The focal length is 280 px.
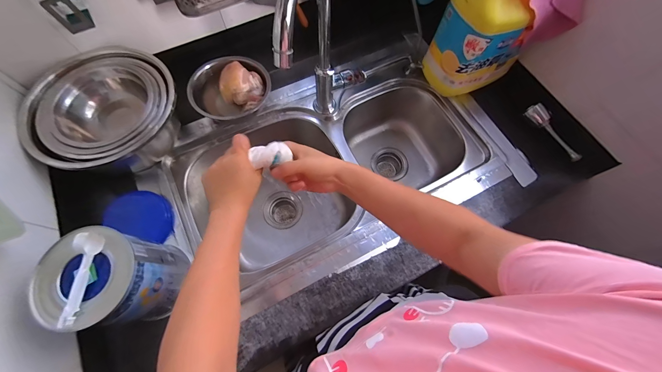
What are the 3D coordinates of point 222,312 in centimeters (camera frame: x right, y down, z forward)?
(-11.6, 13.6, 29.9)

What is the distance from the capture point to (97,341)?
46.6 cm

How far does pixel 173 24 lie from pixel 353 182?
550mm

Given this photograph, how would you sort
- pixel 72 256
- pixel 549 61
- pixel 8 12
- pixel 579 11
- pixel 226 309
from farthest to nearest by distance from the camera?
pixel 549 61
pixel 579 11
pixel 8 12
pixel 72 256
pixel 226 309

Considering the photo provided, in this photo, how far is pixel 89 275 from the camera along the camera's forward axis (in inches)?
14.01

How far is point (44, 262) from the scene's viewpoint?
1.171 feet

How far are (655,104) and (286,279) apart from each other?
30.94 inches

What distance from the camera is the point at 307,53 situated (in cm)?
74.7

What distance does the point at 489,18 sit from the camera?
0.498 meters

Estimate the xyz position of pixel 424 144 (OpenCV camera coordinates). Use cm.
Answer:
(27.8, -12.4, 82.8)

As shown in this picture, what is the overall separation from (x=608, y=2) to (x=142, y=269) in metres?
0.885

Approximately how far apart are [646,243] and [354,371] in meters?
0.727

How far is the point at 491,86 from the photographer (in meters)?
0.772

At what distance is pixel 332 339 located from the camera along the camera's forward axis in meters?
0.433

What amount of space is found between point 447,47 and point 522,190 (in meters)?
0.355

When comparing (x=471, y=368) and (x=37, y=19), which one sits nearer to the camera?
(x=471, y=368)

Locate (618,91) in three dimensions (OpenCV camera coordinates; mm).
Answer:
(602, -199, 584)

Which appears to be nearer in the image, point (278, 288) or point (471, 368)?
point (471, 368)

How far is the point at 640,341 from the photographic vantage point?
0.538 ft

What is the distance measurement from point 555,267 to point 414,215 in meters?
0.166

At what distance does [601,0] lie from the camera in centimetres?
50.9

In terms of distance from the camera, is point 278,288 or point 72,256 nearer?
point 72,256

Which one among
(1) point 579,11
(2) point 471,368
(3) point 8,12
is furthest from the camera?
(1) point 579,11
